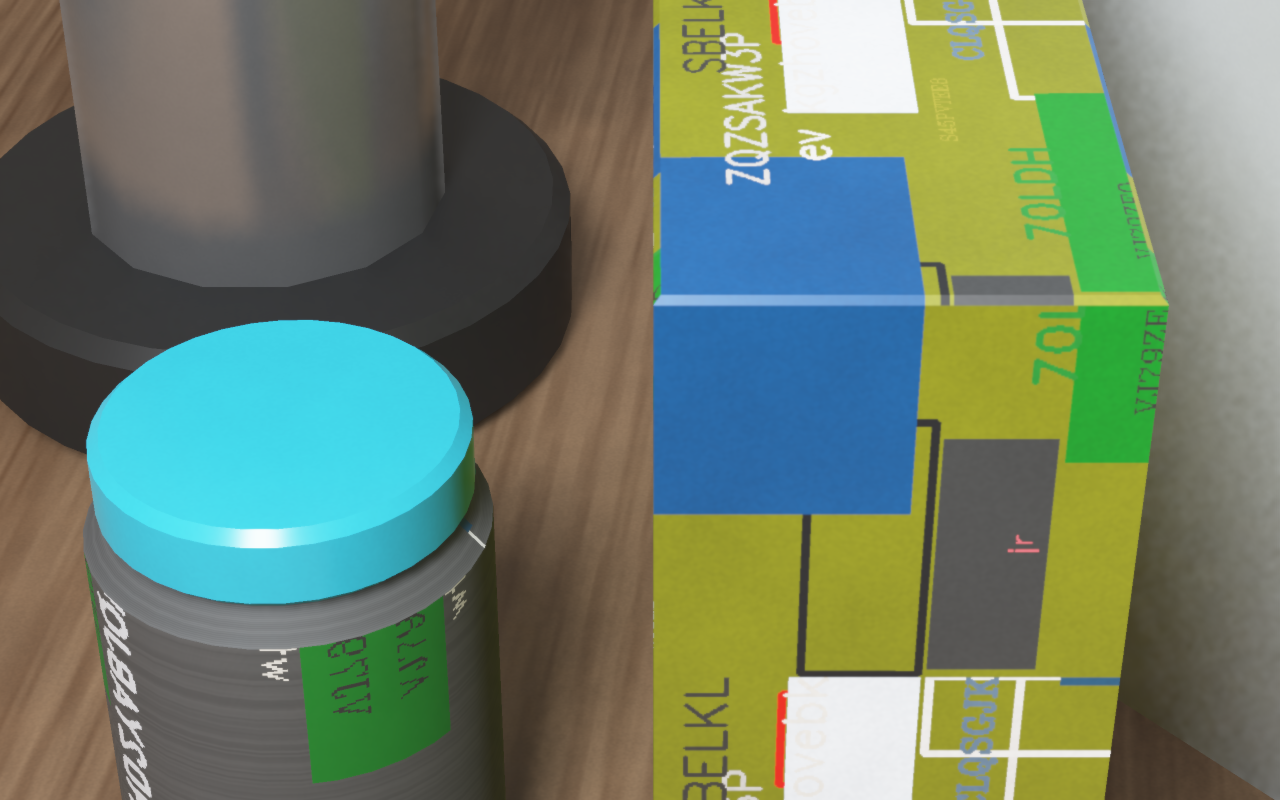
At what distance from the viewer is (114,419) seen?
43.8cm

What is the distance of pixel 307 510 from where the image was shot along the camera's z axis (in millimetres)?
418

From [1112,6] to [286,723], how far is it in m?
0.188

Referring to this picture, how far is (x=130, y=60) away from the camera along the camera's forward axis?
579mm

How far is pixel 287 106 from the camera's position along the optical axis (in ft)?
1.907

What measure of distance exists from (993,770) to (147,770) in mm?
176

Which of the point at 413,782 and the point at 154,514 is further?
the point at 413,782

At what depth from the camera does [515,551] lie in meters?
0.584

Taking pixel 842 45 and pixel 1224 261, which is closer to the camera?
pixel 842 45

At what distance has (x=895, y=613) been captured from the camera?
31.2cm

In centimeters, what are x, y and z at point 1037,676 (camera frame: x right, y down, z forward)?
(4.7, 3.2, 31.8)

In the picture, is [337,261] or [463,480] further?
[337,261]

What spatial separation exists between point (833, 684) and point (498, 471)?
0.295 m

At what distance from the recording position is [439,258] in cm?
61.5

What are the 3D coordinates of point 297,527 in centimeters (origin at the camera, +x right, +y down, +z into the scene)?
(-5.3, 2.0, 41.5)

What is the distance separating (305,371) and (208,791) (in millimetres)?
71

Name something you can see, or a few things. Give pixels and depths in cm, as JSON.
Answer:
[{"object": "jar", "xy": [295, 572], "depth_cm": 41.7}]

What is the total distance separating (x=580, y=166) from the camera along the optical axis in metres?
0.719
